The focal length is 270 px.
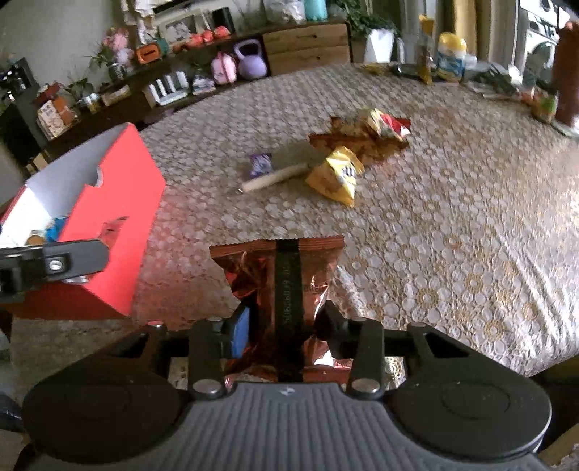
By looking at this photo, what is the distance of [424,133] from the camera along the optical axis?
12.94 inches

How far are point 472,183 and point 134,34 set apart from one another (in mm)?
2098

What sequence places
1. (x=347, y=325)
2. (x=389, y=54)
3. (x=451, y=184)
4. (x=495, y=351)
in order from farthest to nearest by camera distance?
1. (x=389, y=54)
2. (x=451, y=184)
3. (x=495, y=351)
4. (x=347, y=325)

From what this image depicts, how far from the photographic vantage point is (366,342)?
7.7cm

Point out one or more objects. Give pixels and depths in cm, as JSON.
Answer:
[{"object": "sausage stick", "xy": [273, 178], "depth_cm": 30.2}, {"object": "orange-red bag", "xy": [366, 134], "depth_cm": 25.2}, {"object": "copper foil bag", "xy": [286, 265], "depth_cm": 13.3}, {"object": "red box", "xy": [119, 217], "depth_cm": 23.0}, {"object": "purple packet", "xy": [260, 165], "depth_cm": 32.0}, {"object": "yellow bag", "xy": [335, 176], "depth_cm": 25.6}]

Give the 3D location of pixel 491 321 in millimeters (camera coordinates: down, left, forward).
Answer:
(64, -166, 167)

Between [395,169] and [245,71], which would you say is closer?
[395,169]

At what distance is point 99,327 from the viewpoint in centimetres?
23.1

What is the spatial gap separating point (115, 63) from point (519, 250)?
2219 mm

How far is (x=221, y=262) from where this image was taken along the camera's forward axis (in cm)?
15.2

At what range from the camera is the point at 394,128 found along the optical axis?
276mm

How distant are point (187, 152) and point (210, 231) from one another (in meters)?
0.195

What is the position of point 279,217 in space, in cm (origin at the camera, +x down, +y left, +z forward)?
(-2.5, 0.7, 27.5)

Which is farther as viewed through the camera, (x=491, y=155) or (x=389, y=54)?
(x=389, y=54)

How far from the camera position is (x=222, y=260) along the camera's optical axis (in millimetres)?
151

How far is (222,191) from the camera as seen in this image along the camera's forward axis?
31.9cm

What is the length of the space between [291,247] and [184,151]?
0.349 m

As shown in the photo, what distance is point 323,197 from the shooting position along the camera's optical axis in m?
0.282
